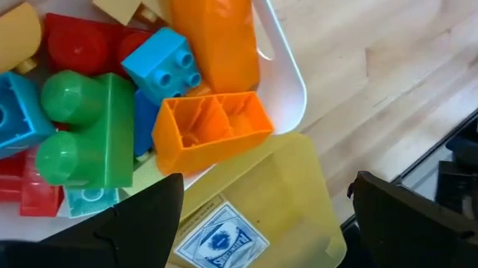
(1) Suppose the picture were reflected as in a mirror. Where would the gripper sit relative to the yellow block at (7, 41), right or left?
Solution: Left
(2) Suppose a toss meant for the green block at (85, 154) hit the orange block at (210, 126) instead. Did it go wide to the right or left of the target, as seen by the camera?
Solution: Right
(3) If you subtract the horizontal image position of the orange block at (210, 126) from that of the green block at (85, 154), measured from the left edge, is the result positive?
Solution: No
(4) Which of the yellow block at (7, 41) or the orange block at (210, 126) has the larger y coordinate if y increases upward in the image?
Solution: The yellow block
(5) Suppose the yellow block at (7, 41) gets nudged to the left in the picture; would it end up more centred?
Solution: No
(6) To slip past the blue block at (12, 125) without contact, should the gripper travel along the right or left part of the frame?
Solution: Right
